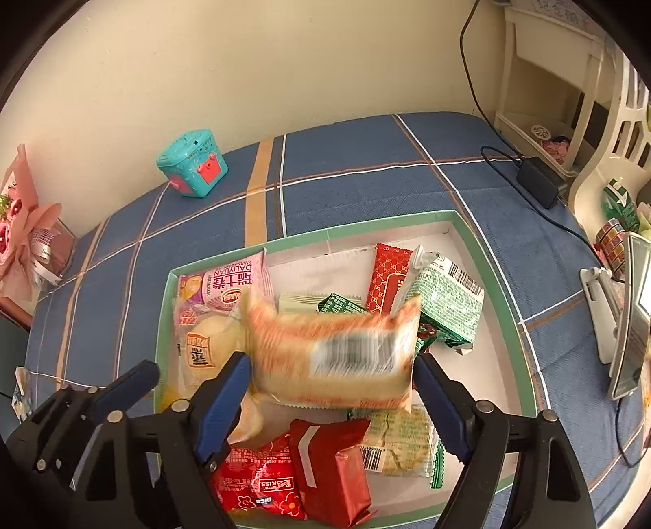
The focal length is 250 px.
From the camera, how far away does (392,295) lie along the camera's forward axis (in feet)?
0.63

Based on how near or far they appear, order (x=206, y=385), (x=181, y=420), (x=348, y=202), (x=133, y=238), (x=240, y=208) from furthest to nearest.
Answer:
(x=133, y=238)
(x=240, y=208)
(x=348, y=202)
(x=206, y=385)
(x=181, y=420)

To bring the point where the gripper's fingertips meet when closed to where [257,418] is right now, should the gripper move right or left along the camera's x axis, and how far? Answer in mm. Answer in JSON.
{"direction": "left", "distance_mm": 48}

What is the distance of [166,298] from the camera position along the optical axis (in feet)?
0.68

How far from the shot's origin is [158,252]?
27.9cm

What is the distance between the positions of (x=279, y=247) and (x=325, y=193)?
3.72 inches

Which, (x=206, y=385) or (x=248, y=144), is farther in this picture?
(x=248, y=144)

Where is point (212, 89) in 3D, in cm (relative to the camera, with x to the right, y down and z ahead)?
(-20.0, -33.5, 29.2)

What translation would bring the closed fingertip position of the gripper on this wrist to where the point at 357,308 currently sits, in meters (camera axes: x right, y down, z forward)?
(0.016, -0.023, 0.026)

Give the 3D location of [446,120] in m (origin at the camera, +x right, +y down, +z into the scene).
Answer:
(0.208, -0.297, 0.339)

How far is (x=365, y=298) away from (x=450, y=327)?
0.08m

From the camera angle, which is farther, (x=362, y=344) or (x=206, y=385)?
(x=362, y=344)

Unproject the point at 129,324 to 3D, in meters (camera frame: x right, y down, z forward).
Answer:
(-0.249, 0.047, 0.237)

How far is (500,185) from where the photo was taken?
24.8cm

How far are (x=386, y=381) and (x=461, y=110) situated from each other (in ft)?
1.75

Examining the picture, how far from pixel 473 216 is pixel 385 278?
13.2cm

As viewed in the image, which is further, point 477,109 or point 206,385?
point 477,109

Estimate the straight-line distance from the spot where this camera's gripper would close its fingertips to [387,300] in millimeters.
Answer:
79

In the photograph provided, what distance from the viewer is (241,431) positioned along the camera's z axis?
13.3cm

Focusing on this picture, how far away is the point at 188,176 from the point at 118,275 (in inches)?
7.28

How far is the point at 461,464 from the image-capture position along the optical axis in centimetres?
13.1

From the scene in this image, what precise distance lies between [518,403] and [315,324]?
0.534 feet

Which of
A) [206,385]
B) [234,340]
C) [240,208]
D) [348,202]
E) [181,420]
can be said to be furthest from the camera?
[240,208]

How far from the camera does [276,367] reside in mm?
111

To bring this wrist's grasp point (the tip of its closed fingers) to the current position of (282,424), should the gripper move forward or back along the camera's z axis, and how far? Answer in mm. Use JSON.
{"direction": "forward", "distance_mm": 36}

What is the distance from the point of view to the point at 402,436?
0.13m

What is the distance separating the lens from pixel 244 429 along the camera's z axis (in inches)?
5.29
